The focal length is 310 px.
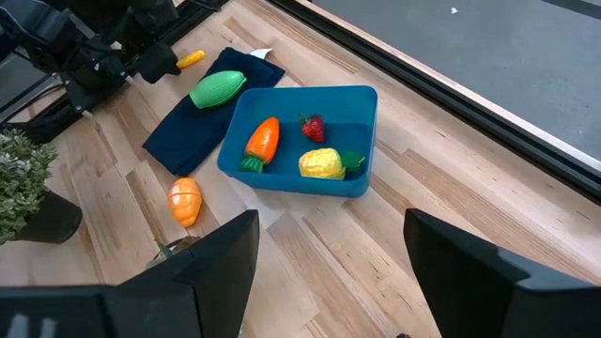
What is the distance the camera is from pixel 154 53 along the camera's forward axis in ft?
1.565

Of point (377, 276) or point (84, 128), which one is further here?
point (84, 128)

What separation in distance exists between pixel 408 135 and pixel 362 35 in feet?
0.637

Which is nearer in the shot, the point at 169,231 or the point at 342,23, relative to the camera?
the point at 169,231

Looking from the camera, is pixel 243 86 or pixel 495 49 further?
pixel 495 49

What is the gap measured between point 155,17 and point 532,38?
163.0cm

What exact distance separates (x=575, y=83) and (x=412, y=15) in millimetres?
824

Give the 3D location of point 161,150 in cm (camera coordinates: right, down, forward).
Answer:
(-23.0, -3.0, 48.4)

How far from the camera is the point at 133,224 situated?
45.2 cm

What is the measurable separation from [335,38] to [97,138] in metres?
0.472

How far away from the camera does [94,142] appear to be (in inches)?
22.21

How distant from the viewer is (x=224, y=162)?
38.4 centimetres

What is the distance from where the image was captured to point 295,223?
1.253 ft

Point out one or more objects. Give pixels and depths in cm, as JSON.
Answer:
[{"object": "yellow lemon", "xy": [321, 163], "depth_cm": 35.3}, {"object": "bright blue rectangular plastic tub", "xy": [362, 113], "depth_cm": 40.1}, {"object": "small red strawberry", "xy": [312, 127], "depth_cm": 40.5}, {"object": "orange carrot", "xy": [261, 144], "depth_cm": 40.8}]

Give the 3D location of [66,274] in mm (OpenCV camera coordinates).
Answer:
(-354, 155, 444)

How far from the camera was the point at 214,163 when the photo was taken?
46.2 cm

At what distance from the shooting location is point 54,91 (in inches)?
26.45

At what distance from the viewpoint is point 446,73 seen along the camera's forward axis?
1.437 meters
